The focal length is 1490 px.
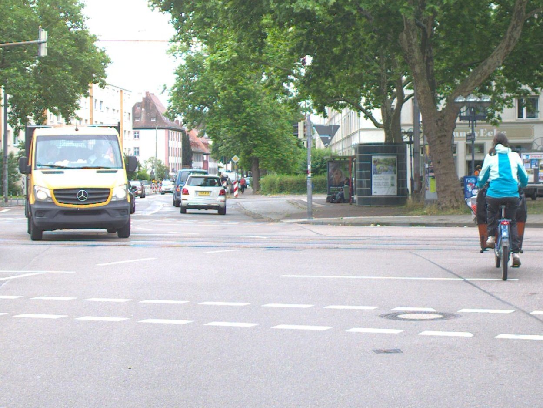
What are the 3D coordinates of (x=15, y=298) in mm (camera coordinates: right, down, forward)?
(-2947, 1076, 17122)

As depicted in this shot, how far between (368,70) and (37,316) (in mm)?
61388

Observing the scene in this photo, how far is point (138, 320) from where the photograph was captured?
14551 millimetres

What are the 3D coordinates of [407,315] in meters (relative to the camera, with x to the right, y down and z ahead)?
(1.36, 1.10, 14.93)

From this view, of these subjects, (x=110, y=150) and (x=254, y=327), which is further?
(x=110, y=150)

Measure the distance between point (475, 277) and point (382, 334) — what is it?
6.04 metres

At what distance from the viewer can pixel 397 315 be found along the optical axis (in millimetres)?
14889

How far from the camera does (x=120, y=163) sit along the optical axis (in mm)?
29682

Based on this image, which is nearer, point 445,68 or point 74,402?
point 74,402

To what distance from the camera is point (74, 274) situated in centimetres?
2052

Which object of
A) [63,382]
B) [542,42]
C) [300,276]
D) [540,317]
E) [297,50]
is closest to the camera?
[63,382]

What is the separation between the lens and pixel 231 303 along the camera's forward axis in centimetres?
1627

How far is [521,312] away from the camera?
15072 millimetres

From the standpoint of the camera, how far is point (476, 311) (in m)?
15.2

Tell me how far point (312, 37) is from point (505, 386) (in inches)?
2183

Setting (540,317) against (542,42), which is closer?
(540,317)

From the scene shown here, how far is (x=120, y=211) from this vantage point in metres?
29.0

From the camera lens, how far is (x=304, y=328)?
45.3 ft

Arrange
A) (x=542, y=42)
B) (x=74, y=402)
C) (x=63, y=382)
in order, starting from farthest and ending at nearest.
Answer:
(x=542, y=42) → (x=63, y=382) → (x=74, y=402)

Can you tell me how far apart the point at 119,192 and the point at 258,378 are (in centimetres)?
1847

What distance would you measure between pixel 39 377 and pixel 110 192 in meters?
18.2

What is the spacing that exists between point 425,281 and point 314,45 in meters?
46.9

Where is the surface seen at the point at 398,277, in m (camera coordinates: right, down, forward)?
(1.65, 0.94, 19.39)
